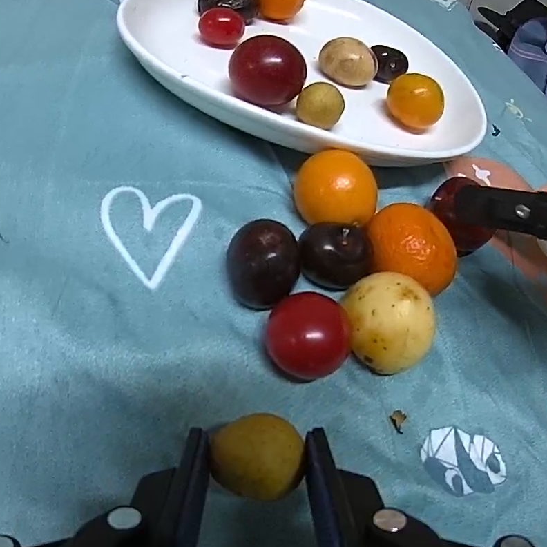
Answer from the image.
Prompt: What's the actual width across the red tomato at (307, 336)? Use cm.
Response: 3.0 cm

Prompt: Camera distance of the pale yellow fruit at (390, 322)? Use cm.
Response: 14.4 cm

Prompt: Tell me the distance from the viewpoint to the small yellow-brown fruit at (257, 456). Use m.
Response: 0.112 m

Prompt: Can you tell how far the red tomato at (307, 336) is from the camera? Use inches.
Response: 5.5 in

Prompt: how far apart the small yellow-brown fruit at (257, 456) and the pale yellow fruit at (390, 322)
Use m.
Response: 0.068 m

